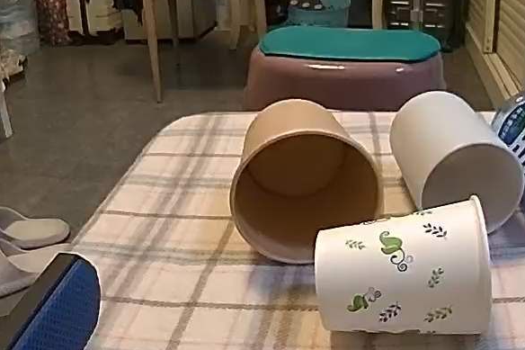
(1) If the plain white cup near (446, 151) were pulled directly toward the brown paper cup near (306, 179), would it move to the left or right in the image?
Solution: Left
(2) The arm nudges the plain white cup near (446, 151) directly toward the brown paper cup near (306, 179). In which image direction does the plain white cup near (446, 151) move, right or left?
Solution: Left
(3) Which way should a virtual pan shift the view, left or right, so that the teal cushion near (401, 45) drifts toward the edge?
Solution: Left
